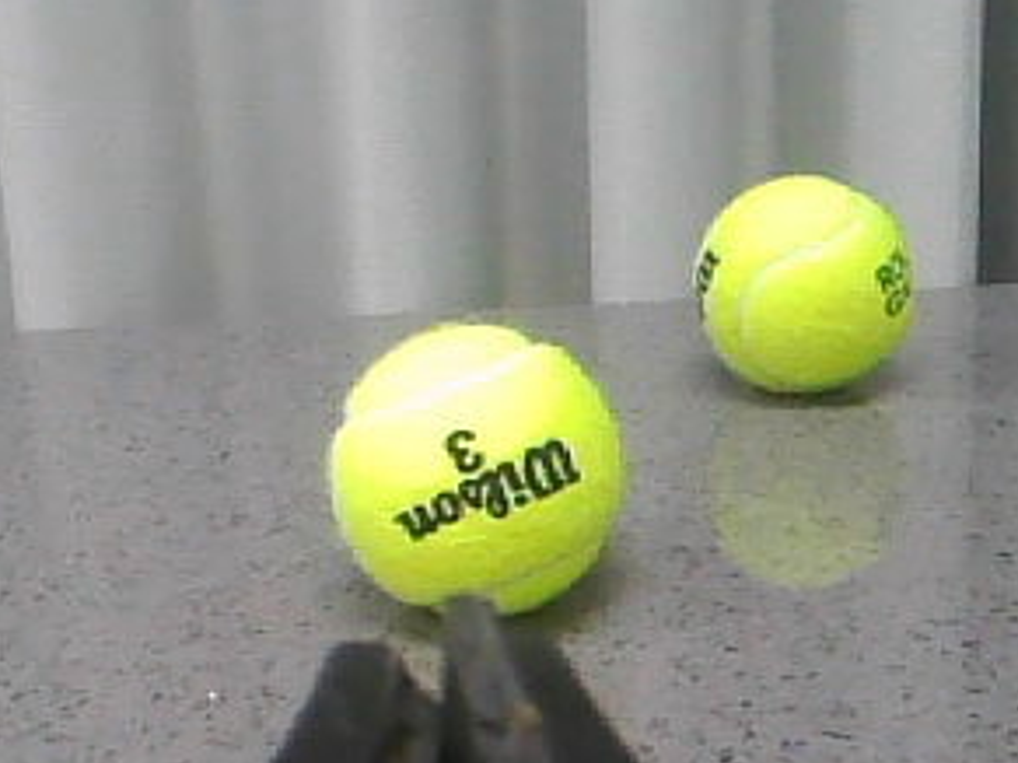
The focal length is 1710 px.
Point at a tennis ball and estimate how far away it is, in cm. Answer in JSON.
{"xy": [474, 453], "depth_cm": 37.0}
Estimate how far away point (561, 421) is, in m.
0.379
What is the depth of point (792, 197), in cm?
53.1
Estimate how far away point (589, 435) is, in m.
0.383
